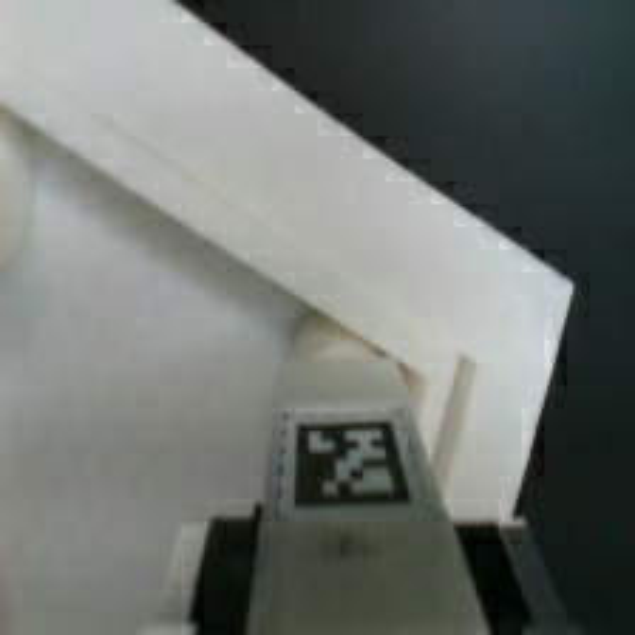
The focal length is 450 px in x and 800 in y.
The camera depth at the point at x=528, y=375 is 12cm.
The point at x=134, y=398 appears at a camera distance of 15cm.
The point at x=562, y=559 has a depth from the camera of 16cm.
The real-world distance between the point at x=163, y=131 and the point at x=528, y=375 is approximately 10cm.
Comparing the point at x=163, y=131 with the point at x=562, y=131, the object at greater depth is the point at x=562, y=131.
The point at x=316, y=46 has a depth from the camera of 13cm.
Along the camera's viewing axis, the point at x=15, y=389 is 14cm out.
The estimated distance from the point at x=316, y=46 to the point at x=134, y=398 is 8cm.
